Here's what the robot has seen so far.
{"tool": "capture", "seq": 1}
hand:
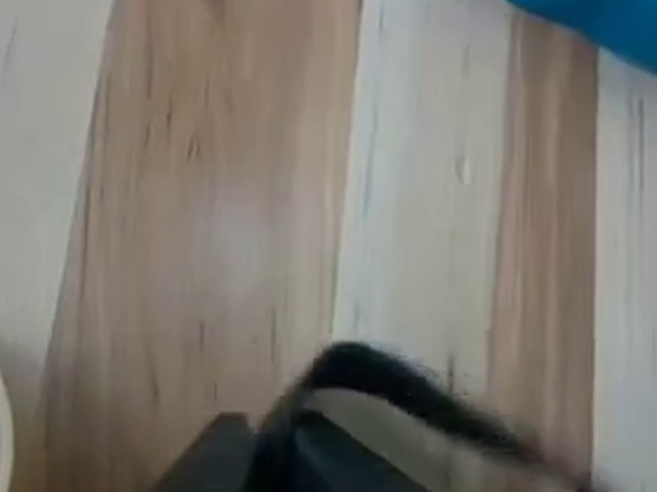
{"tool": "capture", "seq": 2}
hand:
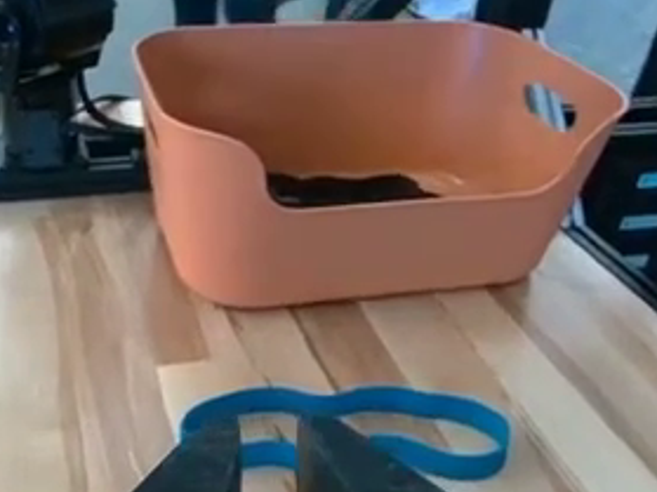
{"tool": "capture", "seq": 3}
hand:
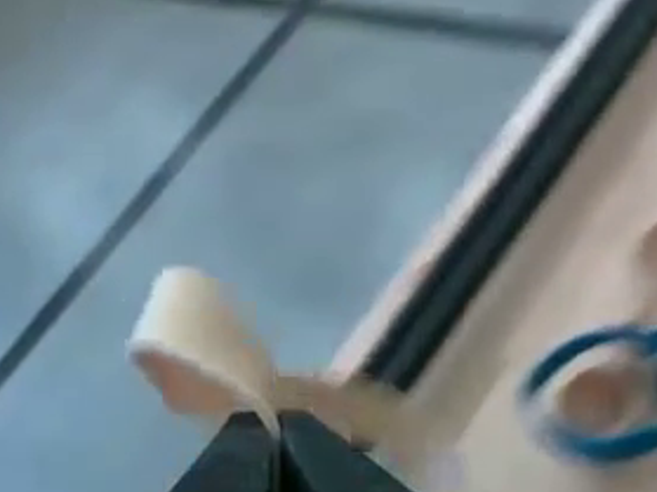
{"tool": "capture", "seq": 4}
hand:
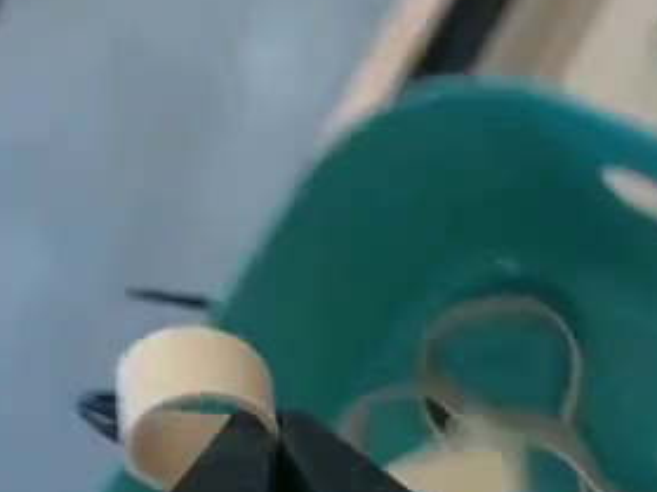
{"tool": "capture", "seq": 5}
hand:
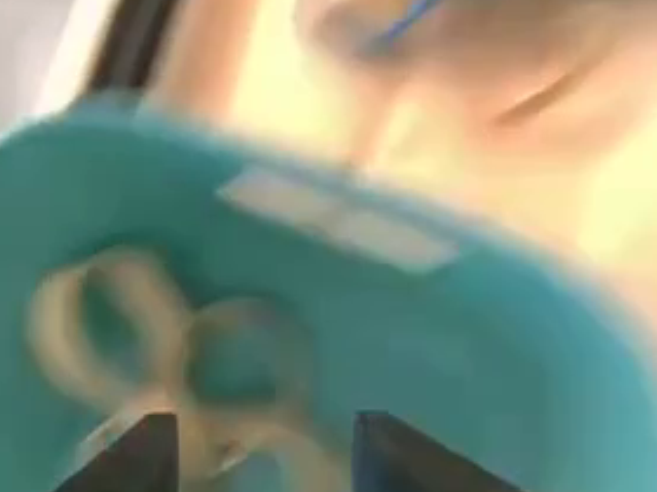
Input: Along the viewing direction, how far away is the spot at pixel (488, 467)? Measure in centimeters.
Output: roughly 26.8 cm
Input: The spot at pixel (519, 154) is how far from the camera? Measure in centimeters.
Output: roughly 29.0 cm
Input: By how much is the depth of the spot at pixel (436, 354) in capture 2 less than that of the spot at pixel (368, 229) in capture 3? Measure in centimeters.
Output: 119.0 cm
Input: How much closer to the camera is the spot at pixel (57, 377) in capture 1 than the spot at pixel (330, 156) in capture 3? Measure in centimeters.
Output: 170.3 cm
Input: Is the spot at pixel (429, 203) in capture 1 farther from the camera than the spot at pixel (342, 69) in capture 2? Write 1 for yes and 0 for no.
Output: 0
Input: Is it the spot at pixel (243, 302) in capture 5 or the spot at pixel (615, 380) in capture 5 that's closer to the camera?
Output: the spot at pixel (615, 380) in capture 5
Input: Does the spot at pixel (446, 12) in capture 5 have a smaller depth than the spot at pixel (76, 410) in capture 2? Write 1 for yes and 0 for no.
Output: 1
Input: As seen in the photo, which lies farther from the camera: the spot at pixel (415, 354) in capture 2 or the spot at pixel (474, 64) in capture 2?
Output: the spot at pixel (474, 64) in capture 2
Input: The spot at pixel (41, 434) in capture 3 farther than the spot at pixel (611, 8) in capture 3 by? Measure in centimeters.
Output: roughly 114.1 cm
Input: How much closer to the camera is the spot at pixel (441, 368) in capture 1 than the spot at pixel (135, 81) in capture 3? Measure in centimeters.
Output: 221.5 cm
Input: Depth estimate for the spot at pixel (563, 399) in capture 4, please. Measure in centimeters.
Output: roughly 28.7 cm
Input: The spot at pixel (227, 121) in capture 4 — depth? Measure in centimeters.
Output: roughly 139.9 cm
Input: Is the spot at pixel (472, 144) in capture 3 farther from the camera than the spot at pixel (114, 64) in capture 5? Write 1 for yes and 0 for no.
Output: 1
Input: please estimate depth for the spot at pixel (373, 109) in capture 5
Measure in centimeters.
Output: roughly 30.1 cm
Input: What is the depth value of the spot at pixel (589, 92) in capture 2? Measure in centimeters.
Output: roughly 49.9 cm
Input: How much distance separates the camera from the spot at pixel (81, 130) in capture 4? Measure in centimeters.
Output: roughly 150.5 cm
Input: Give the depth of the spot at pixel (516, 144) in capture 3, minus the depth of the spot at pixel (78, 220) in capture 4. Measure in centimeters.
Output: -104.1 cm
